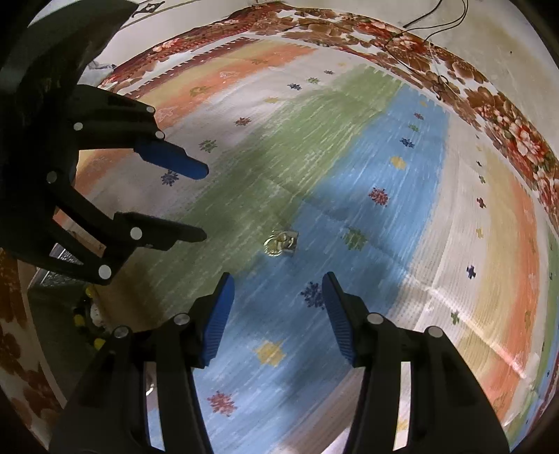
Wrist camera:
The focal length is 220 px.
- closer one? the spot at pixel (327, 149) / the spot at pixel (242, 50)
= spot at pixel (327, 149)
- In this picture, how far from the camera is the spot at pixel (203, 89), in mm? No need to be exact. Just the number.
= 293
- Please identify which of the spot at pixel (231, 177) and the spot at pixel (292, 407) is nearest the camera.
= spot at pixel (292, 407)
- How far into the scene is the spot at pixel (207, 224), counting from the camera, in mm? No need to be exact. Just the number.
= 188
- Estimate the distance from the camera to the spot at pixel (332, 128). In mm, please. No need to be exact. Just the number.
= 243
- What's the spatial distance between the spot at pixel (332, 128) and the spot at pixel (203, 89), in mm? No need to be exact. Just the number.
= 229
